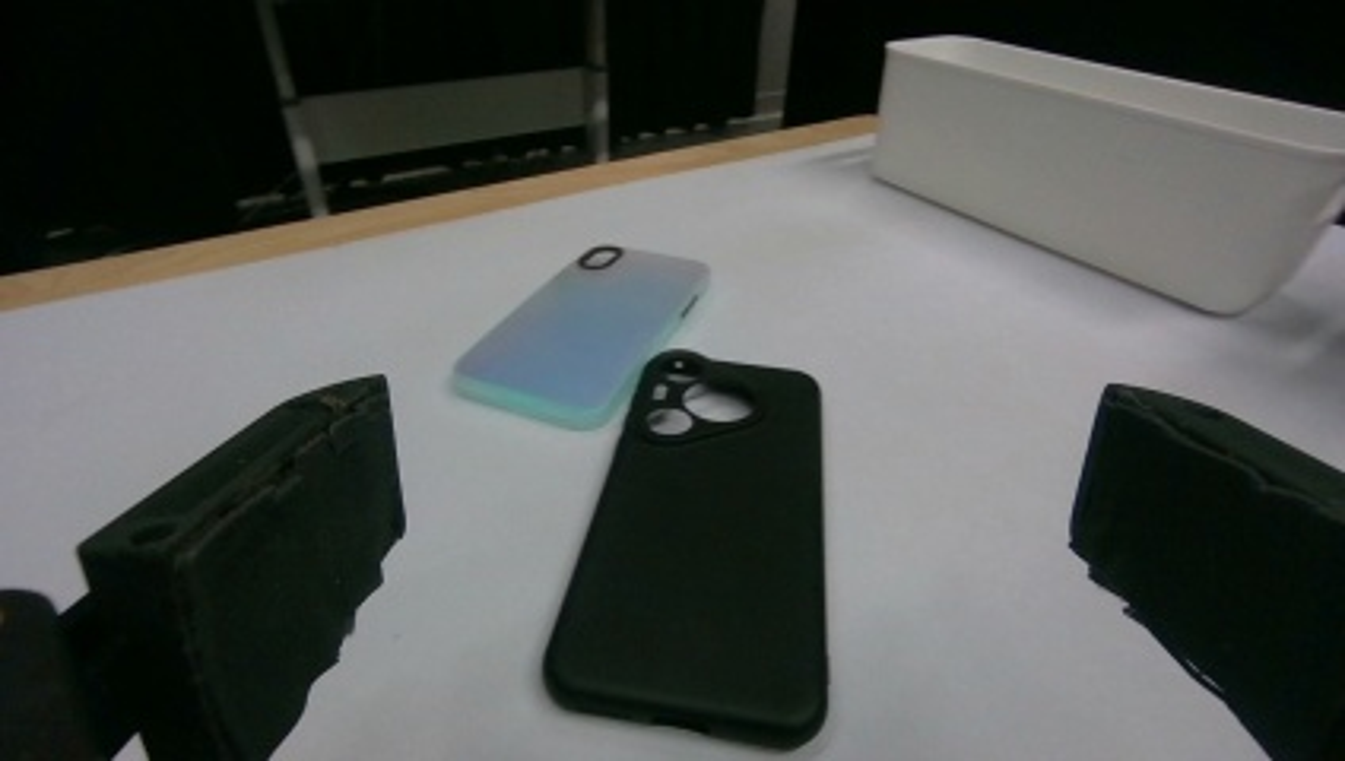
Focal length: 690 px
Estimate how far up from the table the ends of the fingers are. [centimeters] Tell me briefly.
I'd estimate 11.0 centimeters.
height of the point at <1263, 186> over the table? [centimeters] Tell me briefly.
It's 7.4 centimeters up.
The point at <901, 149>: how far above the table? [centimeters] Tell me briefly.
It's 3.2 centimeters up.
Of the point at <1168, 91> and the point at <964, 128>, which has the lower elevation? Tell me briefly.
The point at <964, 128> is lower.
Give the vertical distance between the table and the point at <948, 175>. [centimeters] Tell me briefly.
Its height is 2.6 centimeters.
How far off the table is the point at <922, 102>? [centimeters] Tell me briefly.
It's 6.7 centimeters up.
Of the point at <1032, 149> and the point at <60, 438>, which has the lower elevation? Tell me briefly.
The point at <60, 438> is lower.
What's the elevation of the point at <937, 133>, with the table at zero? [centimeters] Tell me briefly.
Its height is 5.1 centimeters.
